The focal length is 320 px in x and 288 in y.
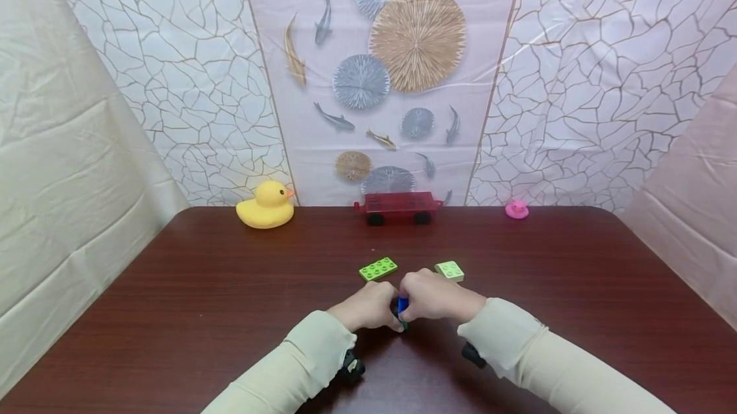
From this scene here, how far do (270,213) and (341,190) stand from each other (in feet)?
0.551

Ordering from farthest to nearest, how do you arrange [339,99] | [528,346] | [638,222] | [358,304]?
[638,222] → [339,99] → [358,304] → [528,346]

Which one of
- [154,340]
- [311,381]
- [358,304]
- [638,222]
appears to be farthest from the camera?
[638,222]

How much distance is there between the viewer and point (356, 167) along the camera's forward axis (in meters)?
0.679

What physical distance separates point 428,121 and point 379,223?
0.832ft

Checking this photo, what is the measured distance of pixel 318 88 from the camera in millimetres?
565

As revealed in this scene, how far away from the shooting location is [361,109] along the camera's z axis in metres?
0.584

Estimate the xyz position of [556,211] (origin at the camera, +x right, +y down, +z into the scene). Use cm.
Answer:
(42.4, 1.1, 71.6)

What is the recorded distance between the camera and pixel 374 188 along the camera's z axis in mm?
714

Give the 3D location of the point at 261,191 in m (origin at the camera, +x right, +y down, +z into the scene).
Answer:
(-0.226, -0.037, 0.671)

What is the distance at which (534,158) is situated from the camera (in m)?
0.647

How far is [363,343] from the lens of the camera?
17.92 inches

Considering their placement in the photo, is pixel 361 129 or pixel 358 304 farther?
pixel 361 129

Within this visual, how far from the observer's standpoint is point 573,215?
0.709 m

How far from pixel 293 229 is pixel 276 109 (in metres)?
0.280

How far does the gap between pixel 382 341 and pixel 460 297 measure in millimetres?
161

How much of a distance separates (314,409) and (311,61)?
568 millimetres

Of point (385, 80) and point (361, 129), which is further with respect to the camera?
point (361, 129)

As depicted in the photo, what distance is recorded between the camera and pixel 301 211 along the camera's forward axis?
760mm

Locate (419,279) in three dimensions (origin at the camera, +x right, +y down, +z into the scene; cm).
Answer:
(6.6, 10.4, 40.5)

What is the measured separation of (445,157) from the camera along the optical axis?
655 mm

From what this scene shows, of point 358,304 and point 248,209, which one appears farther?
point 248,209

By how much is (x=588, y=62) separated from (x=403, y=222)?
1.467 ft
